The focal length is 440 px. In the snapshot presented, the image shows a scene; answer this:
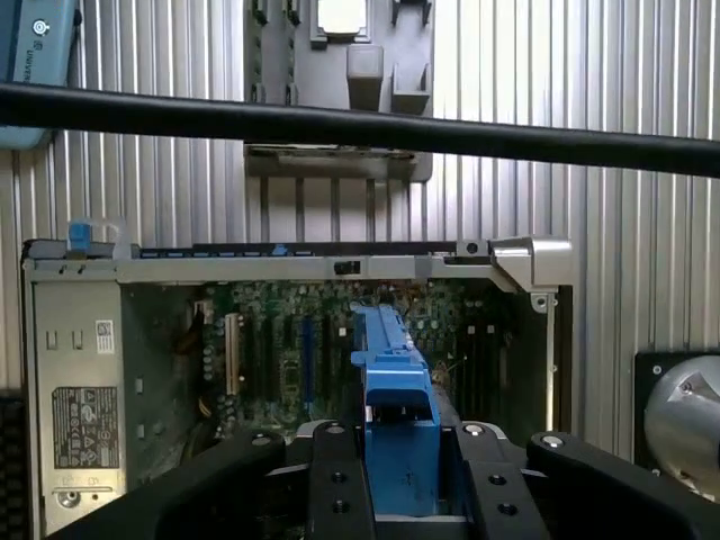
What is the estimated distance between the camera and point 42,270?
328 millimetres

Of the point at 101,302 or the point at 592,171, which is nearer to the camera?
the point at 101,302

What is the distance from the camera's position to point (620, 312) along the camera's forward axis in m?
0.499

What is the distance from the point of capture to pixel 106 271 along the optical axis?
1.077 ft

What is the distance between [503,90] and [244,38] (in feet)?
0.947

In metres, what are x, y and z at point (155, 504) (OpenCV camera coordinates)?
(-0.036, 0.041, 0.078)

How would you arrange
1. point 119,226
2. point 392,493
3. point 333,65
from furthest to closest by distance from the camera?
point 333,65
point 119,226
point 392,493

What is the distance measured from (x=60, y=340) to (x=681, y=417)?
59.5cm

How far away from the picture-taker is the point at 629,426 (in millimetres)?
507

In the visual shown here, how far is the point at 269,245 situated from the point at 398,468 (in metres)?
0.395

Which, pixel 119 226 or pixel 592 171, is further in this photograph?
pixel 592 171

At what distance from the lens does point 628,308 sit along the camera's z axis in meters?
0.499

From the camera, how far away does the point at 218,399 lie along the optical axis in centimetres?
47.7

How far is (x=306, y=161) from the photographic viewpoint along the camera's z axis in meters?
0.490

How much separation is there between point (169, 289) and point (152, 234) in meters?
0.107

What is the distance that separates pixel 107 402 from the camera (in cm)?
33.8

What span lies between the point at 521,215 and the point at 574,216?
6.0 centimetres

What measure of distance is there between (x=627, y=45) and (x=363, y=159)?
32.1 cm

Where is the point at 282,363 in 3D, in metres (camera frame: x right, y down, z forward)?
(-0.084, 0.098, 0.486)

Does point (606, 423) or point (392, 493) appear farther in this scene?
point (606, 423)

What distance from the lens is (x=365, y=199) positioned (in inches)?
19.50

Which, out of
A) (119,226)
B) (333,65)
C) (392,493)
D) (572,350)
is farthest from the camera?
(333,65)

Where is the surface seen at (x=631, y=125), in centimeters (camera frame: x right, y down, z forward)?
(30.5, -16.8, 49.2)
